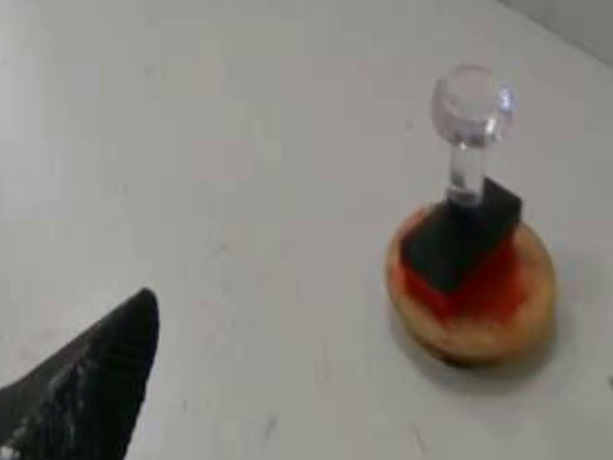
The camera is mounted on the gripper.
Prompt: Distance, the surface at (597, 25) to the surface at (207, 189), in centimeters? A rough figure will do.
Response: 25 centimeters

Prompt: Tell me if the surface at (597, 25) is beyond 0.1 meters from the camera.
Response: yes

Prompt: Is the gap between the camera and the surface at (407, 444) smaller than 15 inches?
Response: yes

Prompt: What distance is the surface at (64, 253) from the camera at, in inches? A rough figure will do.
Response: 11 inches

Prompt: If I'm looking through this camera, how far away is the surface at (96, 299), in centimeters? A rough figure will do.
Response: 27 centimeters

